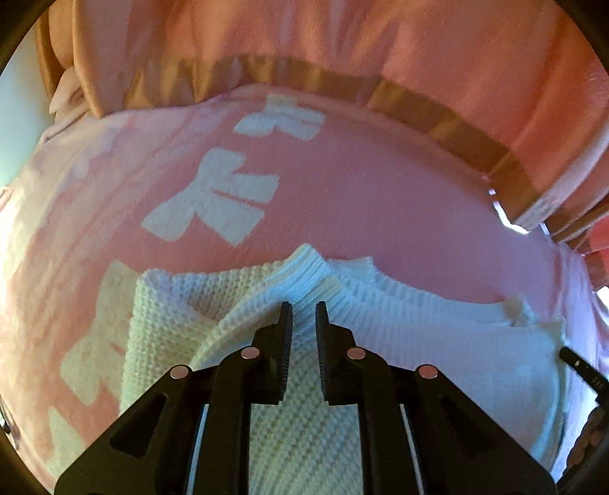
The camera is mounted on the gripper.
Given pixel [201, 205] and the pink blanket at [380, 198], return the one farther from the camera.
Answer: The pink blanket at [380, 198].
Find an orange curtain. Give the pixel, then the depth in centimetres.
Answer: [437, 114], 24 centimetres
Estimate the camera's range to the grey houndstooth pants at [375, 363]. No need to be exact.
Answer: Not in this picture.
